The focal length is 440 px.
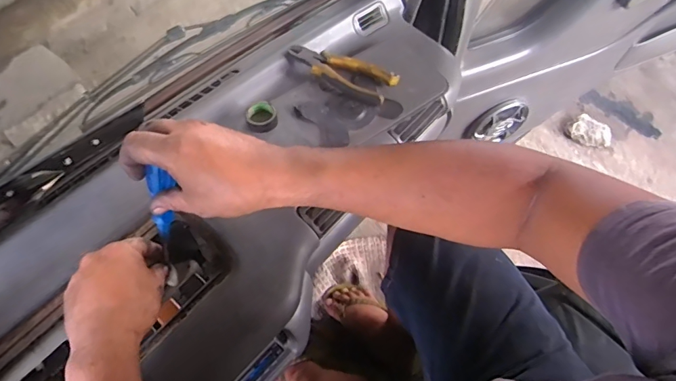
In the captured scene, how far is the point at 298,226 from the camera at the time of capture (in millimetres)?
527

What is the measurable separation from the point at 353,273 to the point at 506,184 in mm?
801

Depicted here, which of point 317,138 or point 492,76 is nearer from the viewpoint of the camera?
point 317,138

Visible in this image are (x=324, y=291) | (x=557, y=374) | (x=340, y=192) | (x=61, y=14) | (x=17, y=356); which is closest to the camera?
(x=340, y=192)

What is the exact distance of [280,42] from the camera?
2.133ft

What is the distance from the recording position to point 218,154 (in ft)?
1.222

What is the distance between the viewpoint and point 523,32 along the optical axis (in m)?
1.153

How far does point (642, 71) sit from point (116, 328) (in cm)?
279.1

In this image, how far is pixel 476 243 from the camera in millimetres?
402

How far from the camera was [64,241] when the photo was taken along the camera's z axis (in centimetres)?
52.0

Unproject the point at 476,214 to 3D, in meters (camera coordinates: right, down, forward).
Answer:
(0.120, 0.021, 0.380)

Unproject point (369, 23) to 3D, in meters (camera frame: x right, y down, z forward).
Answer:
(0.049, -0.261, 0.683)

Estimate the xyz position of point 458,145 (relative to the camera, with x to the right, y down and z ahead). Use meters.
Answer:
(0.103, -0.039, 0.375)

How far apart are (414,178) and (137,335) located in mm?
297

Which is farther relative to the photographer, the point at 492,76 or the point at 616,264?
the point at 492,76

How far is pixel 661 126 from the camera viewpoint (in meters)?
2.285

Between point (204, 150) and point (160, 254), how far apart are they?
20.8 cm

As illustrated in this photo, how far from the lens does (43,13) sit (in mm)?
2205

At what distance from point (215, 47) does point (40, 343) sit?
45.8cm

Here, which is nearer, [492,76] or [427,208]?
[427,208]

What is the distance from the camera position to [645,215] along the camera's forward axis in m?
0.282

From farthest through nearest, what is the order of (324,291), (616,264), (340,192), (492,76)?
(492,76) > (324,291) > (340,192) > (616,264)

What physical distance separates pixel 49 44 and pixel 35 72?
1.128ft
